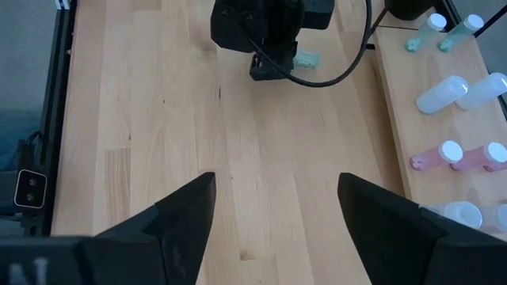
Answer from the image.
* **Camera frame vertical offset sign from the tool axis for the white translucent bottle at [436, 23]:** up
* **gripper advance to level with the white translucent bottle at [436, 23]:** 0.329 m
* **lateral correction for the white translucent bottle at [436, 23]:** right: 0.263 m
